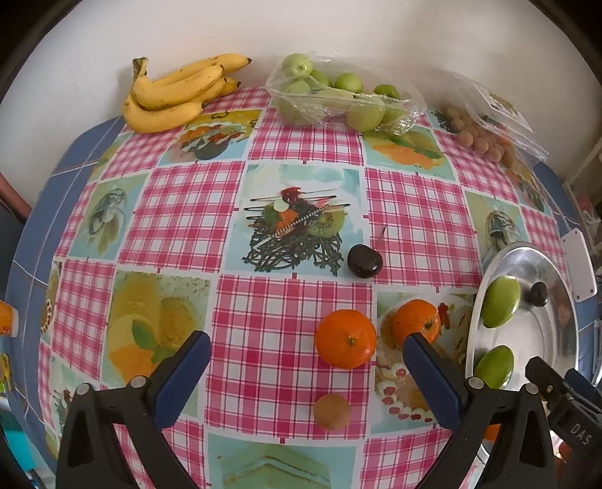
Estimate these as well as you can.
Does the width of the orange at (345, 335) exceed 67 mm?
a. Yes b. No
b.
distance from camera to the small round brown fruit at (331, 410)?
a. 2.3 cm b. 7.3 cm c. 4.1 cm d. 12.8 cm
d.
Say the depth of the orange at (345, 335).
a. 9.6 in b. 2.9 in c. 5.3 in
c.
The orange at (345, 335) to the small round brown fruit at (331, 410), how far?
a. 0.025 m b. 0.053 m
b.
